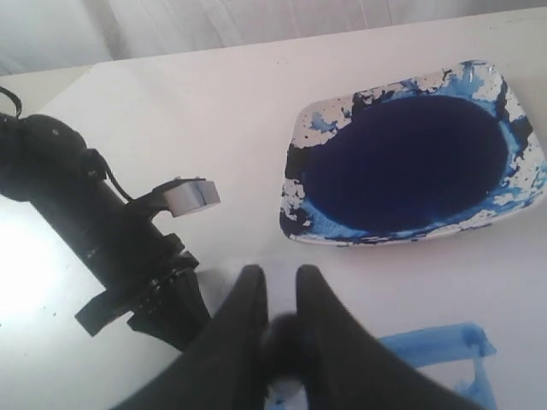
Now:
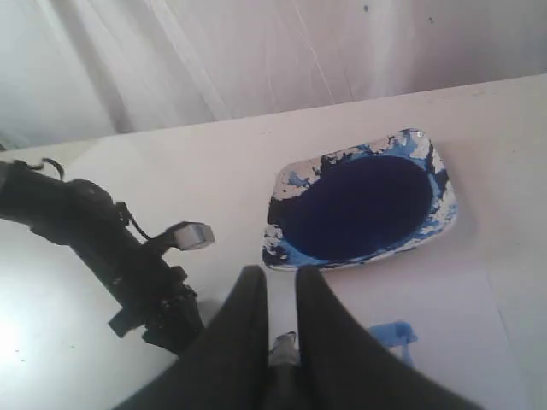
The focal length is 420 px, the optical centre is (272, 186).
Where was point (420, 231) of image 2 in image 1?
[493, 201]
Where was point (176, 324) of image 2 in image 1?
[169, 310]
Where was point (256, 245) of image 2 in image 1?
[271, 204]
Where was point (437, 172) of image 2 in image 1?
[512, 119]
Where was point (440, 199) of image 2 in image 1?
[519, 157]
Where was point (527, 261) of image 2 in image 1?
out of view
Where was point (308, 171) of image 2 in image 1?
[336, 112]
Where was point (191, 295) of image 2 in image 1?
[190, 268]
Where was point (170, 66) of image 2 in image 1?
out of view
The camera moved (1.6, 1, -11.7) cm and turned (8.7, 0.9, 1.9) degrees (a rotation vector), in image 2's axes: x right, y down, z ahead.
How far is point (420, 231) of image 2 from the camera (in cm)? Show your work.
Same point in image 1: (493, 201)
Lens distortion: small
With the camera's turn undone = (493, 201) rotated by (-8.7, -0.9, -1.9) degrees = (489, 258)
Shift in x = 489 - 420 = 69 px
Pixels from centre = 489 - 272 = 217 px
Depth = (focal length * move right - pixels from centre * move ahead) / shift = (420 * 1.6 - 217 * (-11.7)) / 69 = (672 - (-2538.9)) / 69 = 3210.9 / 69 = 46.5 cm
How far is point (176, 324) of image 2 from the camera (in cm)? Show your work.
Same point in image 1: (169, 310)
Lens distortion: small
With the camera's turn undone = (169, 310) rotated by (-8.7, -0.9, -1.9) degrees = (161, 388)
Shift in y = 388 - 324 = 64 px
Pixels from centre = 388 - 186 = 202 px
Depth = (focal length * move down - pixels from centre * move ahead) / shift = (420 * 1 - 202 * (-11.7)) / 64 = (420 - (-2363.4)) / 64 = 2783.4 / 64 = 43.5 cm
